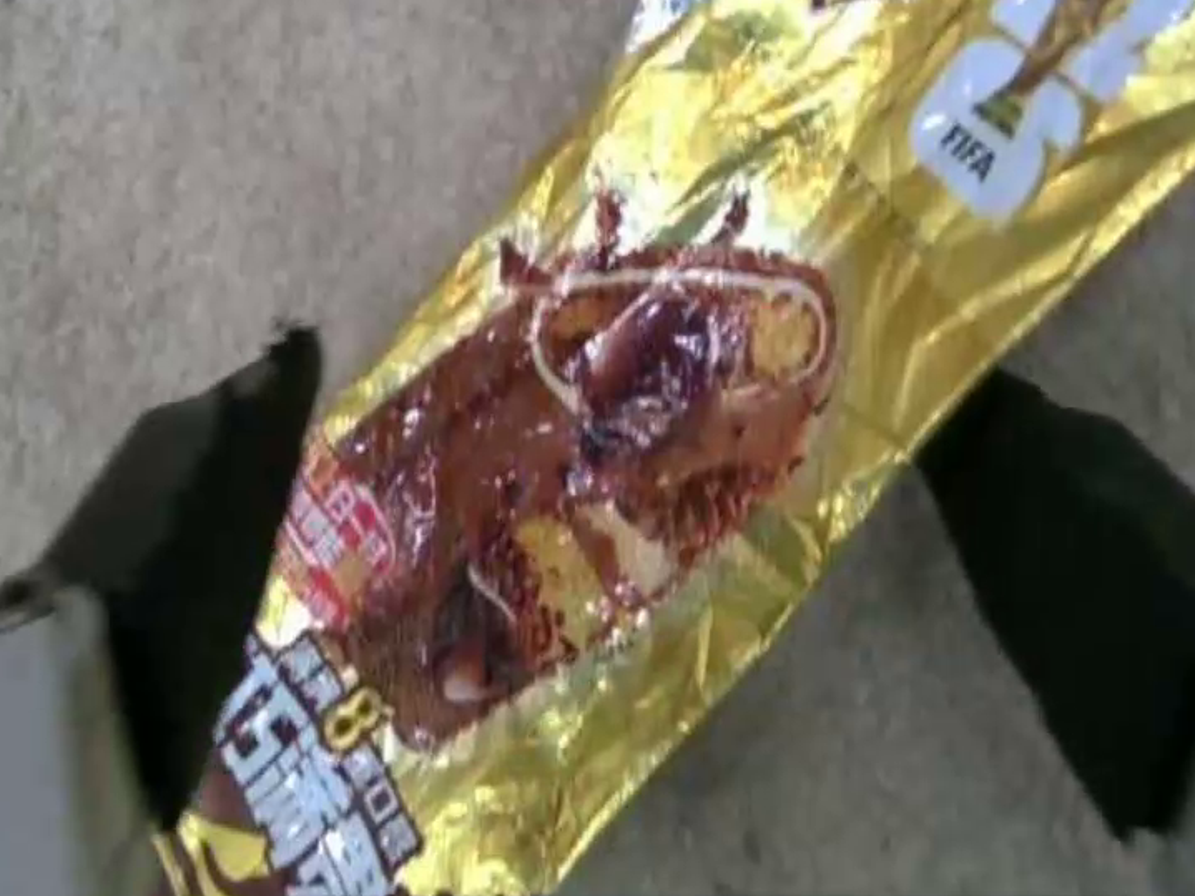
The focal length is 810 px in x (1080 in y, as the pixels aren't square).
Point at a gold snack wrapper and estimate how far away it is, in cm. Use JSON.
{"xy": [599, 469], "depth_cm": 12.5}
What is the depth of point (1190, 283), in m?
0.11
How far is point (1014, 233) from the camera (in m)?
0.10
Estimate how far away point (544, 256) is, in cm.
13.4
